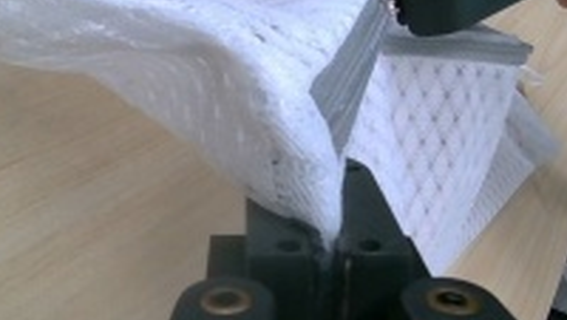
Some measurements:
The estimated depth of point column 77, row 80 from the camera is 152 mm.
Of point column 503, row 284 and point column 26, row 247, the camera is farther from point column 503, row 284.
Straight-line distance, point column 26, row 247 to point column 520, row 193: 244 mm.
Measured from the camera, point column 250, row 176 is 92 mm away.
Comparing how far point column 440, row 52 and point column 520, row 193 are from the camera, the nearer is point column 440, row 52.
The camera sees point column 180, row 174 at a depth of 164 mm.
The distance of point column 503, row 284 from point column 440, row 52 is about 130 mm.
